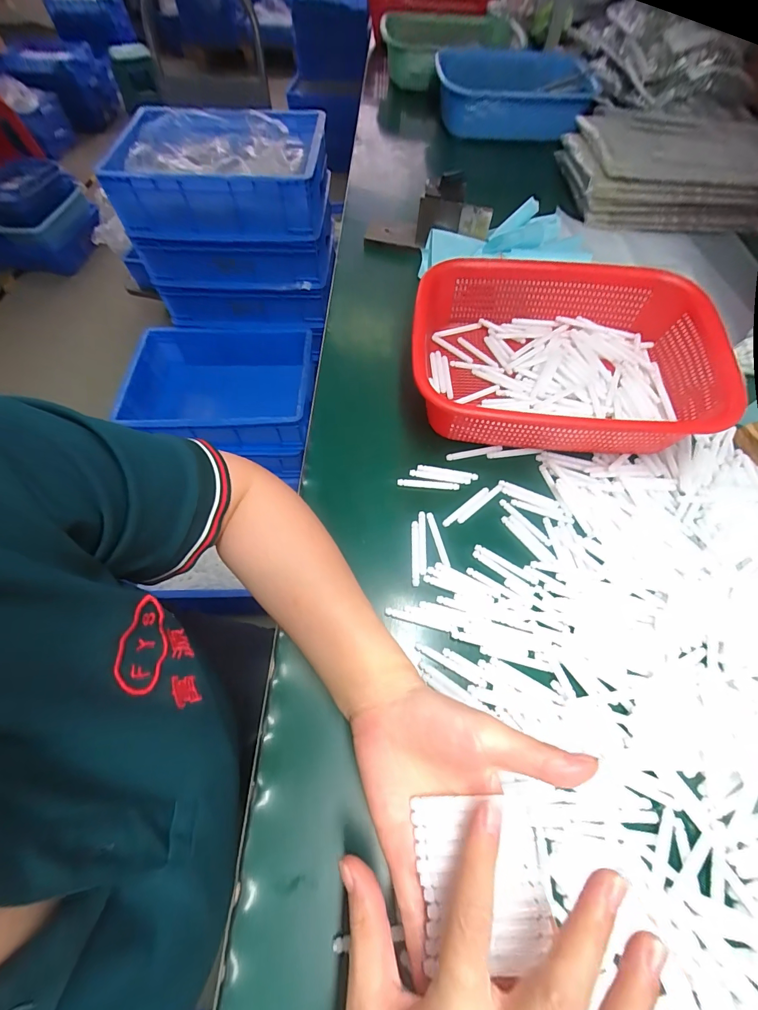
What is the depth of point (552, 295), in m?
0.35
